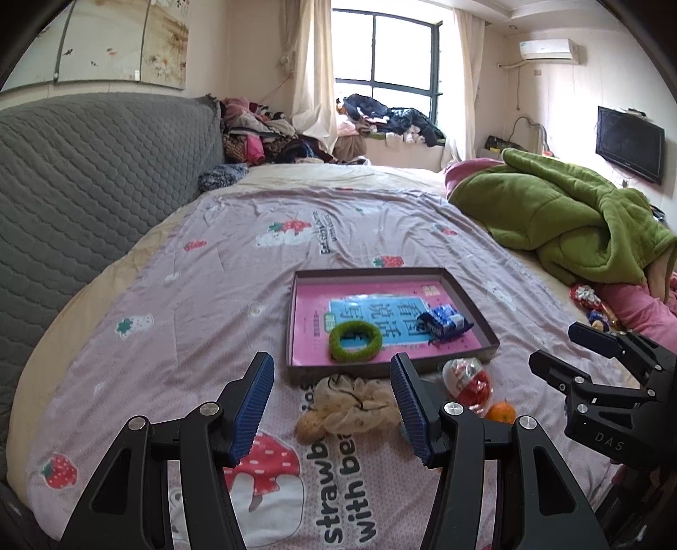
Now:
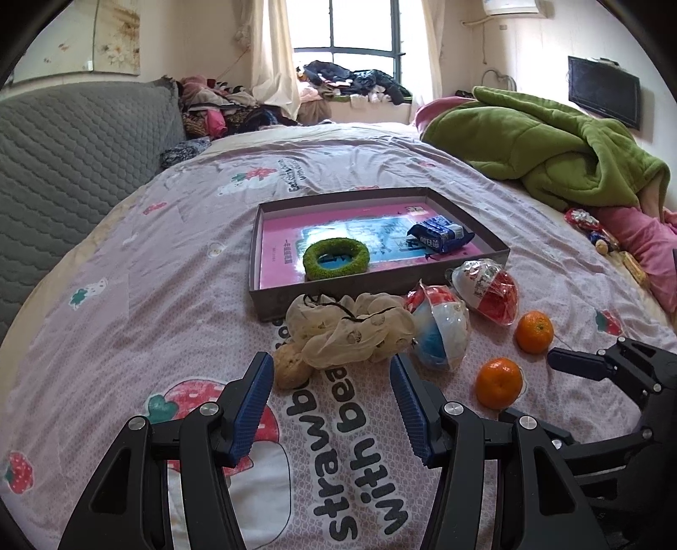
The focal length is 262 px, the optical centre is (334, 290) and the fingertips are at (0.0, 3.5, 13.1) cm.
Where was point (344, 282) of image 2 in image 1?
[359, 367]
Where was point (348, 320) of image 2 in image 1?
[357, 408]
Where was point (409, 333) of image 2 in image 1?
[396, 421]
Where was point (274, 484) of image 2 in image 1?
[293, 502]
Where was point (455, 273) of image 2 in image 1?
[445, 367]
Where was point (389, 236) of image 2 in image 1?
[402, 318]
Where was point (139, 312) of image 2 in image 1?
[188, 359]
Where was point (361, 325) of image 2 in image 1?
[365, 415]
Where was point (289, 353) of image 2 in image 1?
[313, 419]
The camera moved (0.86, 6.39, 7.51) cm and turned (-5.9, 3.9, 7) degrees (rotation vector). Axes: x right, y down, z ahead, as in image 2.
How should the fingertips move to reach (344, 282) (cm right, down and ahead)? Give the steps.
Same point in image 1: (359, 367)
Lens distortion: small
Corrected for the turn = (359, 367) rotated by (5.9, -3.9, -7) degrees = (348, 336)
Shift in y = 336 - 282 = 54 px
Pixels from centre = 336 - 290 = 46 px
Depth = (focal length * move down - pixels from centre * move ahead) / shift = (262 * 6.39 - 46 * 7.51) / 54 = (1674.18 - 345.46) / 54 = 1328.72 / 54 = 24.6 cm
Right of the camera = (x - centre x) * depth / focal length = (344 - 334) * 24.6 / 262 = 0.9 cm
Down from the camera = (y - centre y) * depth / focal length = (282 - 290) * 24.6 / 262 = -0.8 cm
Offset = (right, down, depth) - fingertips = (0.9, -0.8, 24.6) - (0.0, 3.5, 13.1) = (0.9, -4.3, 11.5) cm
Would the fingertips close on that exact spot? no
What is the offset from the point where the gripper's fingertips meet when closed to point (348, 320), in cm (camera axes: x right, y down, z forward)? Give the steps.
Same point in image 1: (357, 408)
Lens distortion: too large to triangulate
Depth ~ 16.0 cm
Right of the camera = (x - centre x) * depth / focal length = (348 - 334) * 16.0 / 262 = 0.9 cm
Down from the camera = (y - centre y) * depth / focal length = (320 - 290) * 16.0 / 262 = 1.8 cm
Offset = (right, down, depth) - fingertips = (0.9, 1.8, 16.0) - (0.0, 3.5, 13.1) = (0.9, -1.7, 2.9) cm
Would the fingertips close on that exact spot? no
